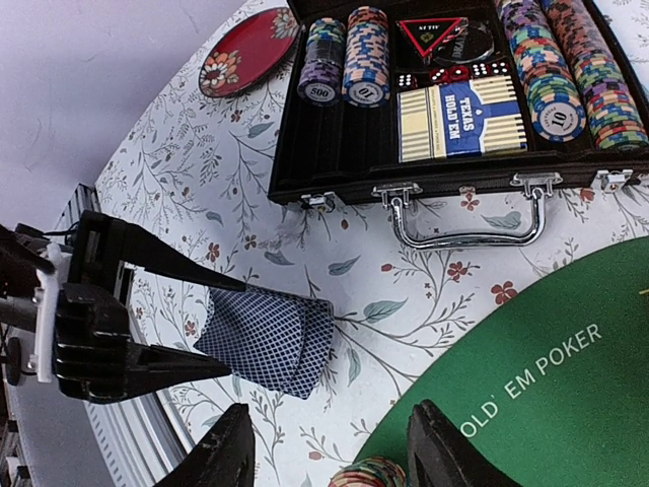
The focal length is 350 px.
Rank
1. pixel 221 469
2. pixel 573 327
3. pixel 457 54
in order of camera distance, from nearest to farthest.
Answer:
pixel 221 469
pixel 573 327
pixel 457 54

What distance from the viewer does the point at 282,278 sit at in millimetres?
278

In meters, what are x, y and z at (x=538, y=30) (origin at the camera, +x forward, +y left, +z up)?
(0.191, -0.159, 0.157)

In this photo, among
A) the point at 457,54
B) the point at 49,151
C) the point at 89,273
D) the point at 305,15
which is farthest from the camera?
the point at 49,151

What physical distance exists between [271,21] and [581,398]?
1.686 feet

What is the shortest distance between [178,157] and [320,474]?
378 mm

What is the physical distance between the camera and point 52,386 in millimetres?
413

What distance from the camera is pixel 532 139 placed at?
196 mm

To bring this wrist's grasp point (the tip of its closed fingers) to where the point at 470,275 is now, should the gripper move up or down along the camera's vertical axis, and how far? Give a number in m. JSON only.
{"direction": "up", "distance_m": 0.030}

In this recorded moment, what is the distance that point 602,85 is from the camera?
161 millimetres

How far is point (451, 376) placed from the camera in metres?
0.198

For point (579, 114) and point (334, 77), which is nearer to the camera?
point (579, 114)

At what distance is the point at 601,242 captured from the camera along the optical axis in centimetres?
17.8

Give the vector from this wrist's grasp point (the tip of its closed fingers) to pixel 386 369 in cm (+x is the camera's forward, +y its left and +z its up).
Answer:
(12.6, -3.9, -3.4)

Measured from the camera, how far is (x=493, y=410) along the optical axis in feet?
0.586

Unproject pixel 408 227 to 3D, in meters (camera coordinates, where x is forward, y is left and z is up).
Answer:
(0.244, -0.059, 0.010)

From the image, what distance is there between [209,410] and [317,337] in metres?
0.141

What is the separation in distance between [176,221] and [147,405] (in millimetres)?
206

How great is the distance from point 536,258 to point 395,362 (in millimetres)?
116

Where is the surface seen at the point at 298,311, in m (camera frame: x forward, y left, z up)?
(0.217, 0.018, -0.045)

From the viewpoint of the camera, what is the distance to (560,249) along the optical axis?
190 millimetres

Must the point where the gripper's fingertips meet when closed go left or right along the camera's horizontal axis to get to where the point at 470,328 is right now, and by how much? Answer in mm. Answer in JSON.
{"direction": "right", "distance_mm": 91}

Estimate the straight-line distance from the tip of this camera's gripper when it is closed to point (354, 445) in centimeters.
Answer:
14.8

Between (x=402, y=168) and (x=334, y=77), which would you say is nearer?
(x=402, y=168)

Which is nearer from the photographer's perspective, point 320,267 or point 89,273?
point 89,273

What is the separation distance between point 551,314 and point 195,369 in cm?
21.7

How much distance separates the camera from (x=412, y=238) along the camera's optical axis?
0.229 meters
